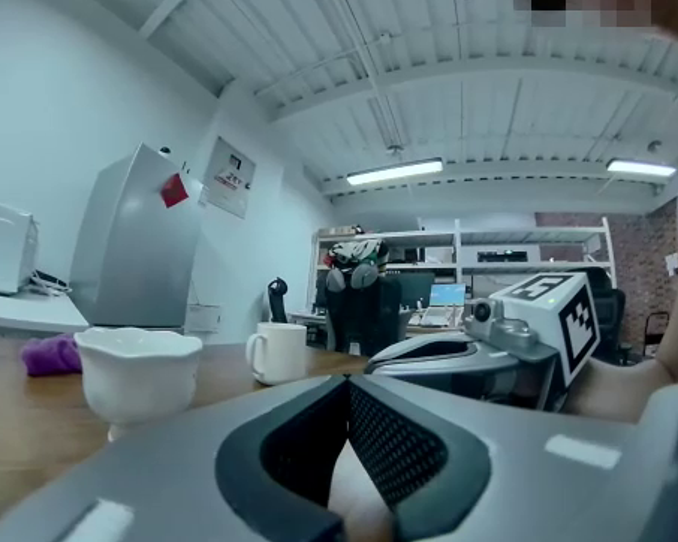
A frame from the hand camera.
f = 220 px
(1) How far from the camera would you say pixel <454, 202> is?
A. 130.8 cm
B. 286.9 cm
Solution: B.
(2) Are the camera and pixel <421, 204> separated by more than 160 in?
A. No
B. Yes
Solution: A.
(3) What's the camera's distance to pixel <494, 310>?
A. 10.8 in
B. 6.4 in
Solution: B.
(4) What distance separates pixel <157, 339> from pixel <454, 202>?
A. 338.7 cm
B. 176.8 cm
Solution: A.
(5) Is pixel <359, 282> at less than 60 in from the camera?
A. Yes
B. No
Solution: A.
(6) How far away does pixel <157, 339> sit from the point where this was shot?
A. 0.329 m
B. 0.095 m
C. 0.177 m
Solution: C.
